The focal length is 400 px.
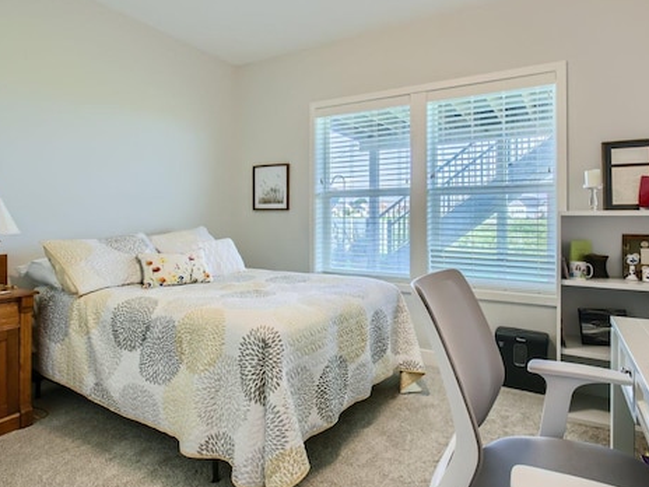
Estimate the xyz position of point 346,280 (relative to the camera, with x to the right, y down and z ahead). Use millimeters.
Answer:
(157, 252, 2767)

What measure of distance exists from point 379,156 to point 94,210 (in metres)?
2.27

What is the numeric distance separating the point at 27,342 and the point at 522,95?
3477mm

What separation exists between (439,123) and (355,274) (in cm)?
145

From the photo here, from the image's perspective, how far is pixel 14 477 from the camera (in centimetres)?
188

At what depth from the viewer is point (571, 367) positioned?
3.99ft

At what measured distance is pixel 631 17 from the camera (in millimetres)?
2372

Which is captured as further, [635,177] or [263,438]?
[635,177]

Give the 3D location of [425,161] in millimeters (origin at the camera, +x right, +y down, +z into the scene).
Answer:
(818, -658, 3133)

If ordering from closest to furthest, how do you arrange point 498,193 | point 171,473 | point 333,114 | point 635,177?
point 171,473 < point 635,177 < point 498,193 < point 333,114

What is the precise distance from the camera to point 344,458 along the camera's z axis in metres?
1.99

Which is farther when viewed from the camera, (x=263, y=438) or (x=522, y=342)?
(x=522, y=342)

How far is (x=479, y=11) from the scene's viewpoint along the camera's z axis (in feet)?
9.35

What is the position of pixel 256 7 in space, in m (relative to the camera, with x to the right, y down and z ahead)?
(-0.51, -1.79, 2.97)

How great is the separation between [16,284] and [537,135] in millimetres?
3616

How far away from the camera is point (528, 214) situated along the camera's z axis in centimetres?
278

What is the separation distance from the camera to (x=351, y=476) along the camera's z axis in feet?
6.05

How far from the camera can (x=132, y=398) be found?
80.8 inches

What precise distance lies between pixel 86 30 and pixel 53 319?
208 cm

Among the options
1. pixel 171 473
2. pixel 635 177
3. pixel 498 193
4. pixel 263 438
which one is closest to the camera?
pixel 263 438

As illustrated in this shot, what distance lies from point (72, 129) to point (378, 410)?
2.84 m

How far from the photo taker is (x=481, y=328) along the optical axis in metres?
1.19

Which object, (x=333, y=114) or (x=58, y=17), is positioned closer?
(x=58, y=17)
